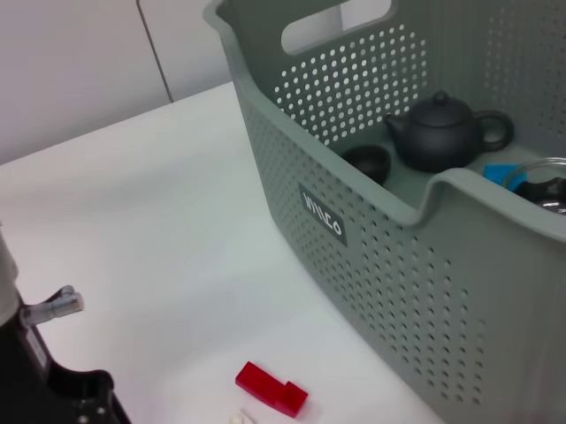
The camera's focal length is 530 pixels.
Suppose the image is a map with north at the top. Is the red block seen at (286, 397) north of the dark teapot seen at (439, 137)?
no
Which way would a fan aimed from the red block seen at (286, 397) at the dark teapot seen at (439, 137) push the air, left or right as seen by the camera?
right
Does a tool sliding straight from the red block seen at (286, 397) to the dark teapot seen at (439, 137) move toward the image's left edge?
no
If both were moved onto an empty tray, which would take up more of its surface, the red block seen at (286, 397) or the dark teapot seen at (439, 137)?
the dark teapot
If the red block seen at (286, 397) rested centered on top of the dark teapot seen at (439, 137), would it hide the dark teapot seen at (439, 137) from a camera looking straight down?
no
